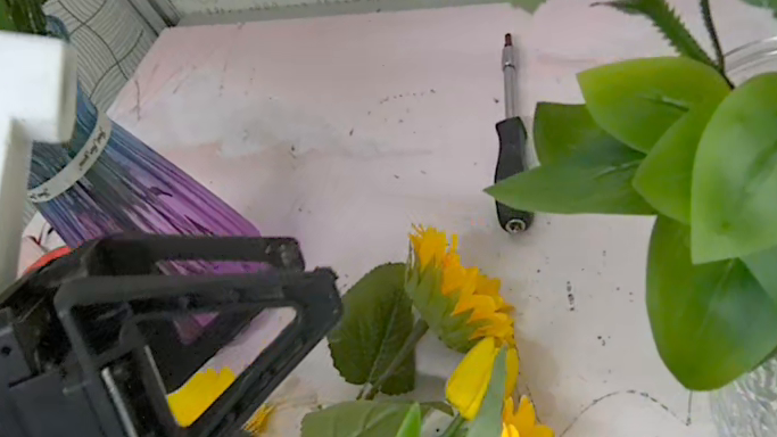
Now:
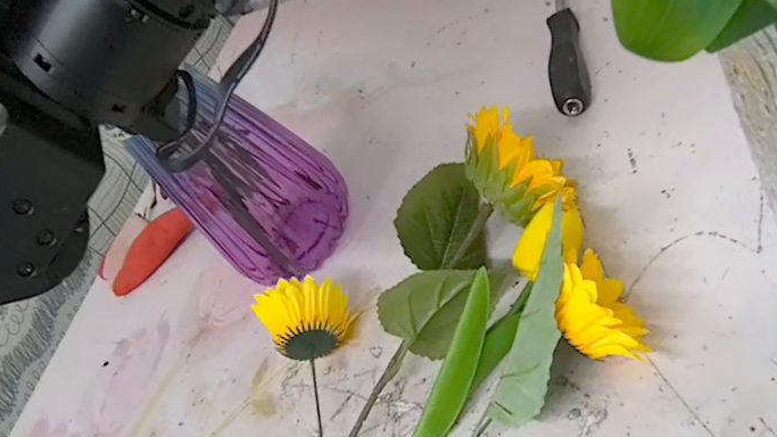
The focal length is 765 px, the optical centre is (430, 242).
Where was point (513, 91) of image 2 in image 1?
[454, 189]
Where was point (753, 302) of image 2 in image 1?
out of view
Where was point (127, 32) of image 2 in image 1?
moved
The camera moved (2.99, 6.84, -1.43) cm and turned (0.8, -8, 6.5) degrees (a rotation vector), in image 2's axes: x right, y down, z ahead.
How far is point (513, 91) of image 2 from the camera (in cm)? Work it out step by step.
Same point in image 1: (454, 189)
Lens distortion: small, but non-square pixels can throw off triangulation
Depth by eye: about 55.4 cm
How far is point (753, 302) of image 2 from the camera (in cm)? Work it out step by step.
Same point in image 1: out of view, so can't triangulate
Depth by eye: about 36.5 cm
